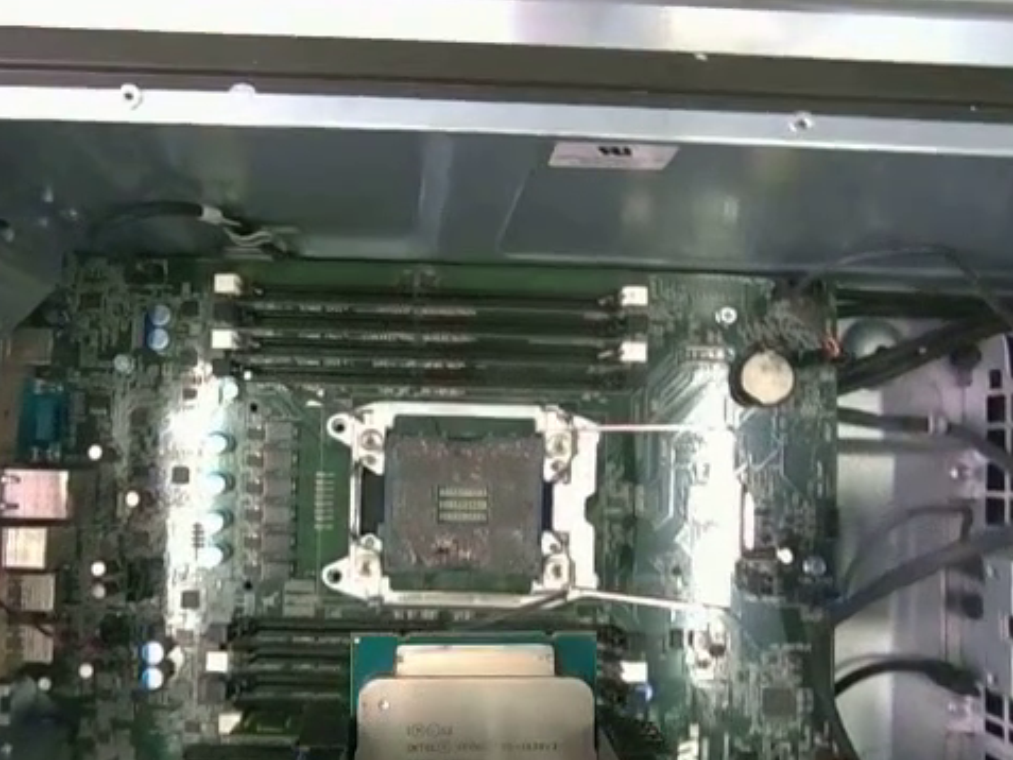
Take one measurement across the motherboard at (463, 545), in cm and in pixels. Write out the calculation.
Real span ≈ 30.3 cm
Opposite edges: (3, 544), (831, 547)
Span in the image = √((831 - 3)² + (547 - 544)²) = 828 px
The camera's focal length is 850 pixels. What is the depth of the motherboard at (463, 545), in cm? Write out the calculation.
Distance from the camera = focal length · real span / span in the image = 850 · 30.3 / 828 = 31.1 cm
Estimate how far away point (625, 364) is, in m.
0.31
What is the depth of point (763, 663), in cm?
31.9
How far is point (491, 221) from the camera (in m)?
0.27
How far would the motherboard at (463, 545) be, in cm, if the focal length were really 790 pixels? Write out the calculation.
Distance from the camera = focal length · real span / span in the image = 790 · 30.3 / 828 = 28.9 cm
